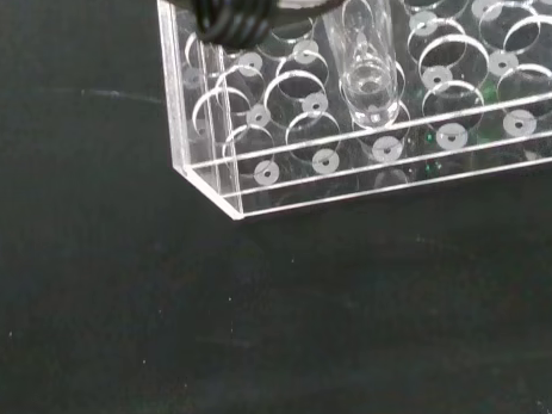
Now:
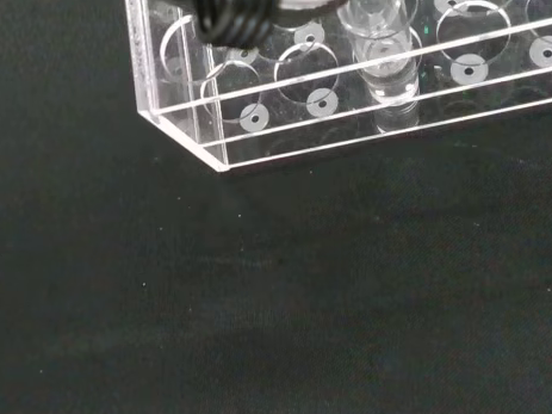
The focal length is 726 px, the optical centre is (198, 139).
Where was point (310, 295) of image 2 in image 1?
[298, 374]
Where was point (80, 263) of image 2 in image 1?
[93, 341]
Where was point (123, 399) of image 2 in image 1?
out of view
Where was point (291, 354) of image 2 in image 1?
out of view
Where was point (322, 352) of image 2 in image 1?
out of view
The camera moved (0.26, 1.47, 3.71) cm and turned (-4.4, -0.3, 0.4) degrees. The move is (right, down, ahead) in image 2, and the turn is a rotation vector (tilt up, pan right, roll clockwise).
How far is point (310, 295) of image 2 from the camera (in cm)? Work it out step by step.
In image 1: (298, 374)
Lens distortion: small
With the camera's turn undone = (298, 374) rotated by (4.4, 0.3, -0.4) degrees = (301, 313)
Parallax in y = 313 - 295 = 18 px
Pixels from centre = 313 - 139 = 174 px
Depth = (focal length * move down - pixels from centre * move ahead) / parallax = (726 * 1.47 - 174 * 3.71) / 18 = (1067.22 - 645.54) / 18 = 421.68 / 18 = 23.4 cm
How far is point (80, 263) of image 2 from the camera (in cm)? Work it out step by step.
In image 1: (93, 341)
Lens distortion: small
With the camera's turn undone = (93, 341) rotated by (4.4, 0.3, -0.4) degrees = (100, 283)
Parallax in x = 100 - 80 = 20 px
Pixels from centre = 100 - 198 = -98 px
Depth = (focal length * move right - pixels from centre * move ahead) / parallax = (726 * 0.26 - (-98) * 3.71) / 20 = (188.76 - (-363.58)) / 20 = 552.34 / 20 = 27.6 cm
